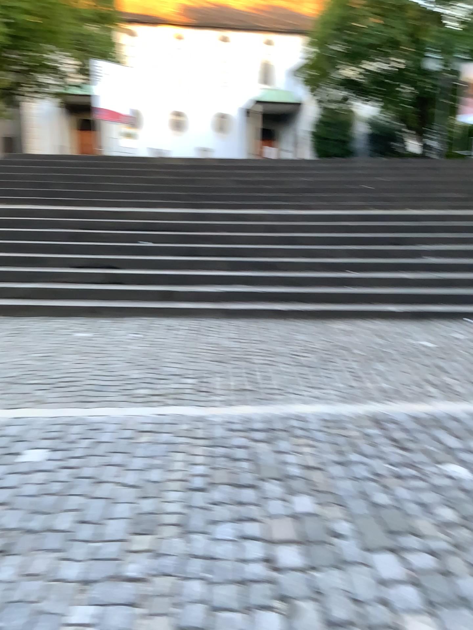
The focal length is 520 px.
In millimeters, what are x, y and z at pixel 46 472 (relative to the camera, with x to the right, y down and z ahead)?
(-942, 822, 2615)

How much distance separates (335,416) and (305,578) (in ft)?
5.36

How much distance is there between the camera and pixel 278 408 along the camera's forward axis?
11.7 ft

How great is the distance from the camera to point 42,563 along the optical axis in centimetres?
193

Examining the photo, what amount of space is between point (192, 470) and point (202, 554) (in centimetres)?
69

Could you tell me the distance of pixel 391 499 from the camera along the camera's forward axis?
240 centimetres

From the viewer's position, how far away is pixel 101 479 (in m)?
2.56

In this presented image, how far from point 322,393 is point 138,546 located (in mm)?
2102

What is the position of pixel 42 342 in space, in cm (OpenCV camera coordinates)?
(-183, 32, 496)

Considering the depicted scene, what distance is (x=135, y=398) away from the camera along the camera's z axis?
147 inches

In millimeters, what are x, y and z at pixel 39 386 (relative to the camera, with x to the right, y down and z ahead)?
(-1472, 588, 3932)

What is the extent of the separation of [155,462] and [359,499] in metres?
1.06

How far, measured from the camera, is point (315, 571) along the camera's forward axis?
1.90 m

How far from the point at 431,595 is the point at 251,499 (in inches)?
33.7

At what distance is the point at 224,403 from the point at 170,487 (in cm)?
119

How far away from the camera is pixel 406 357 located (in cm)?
465

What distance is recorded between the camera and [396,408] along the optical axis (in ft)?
11.7

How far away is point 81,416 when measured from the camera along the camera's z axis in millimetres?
3387
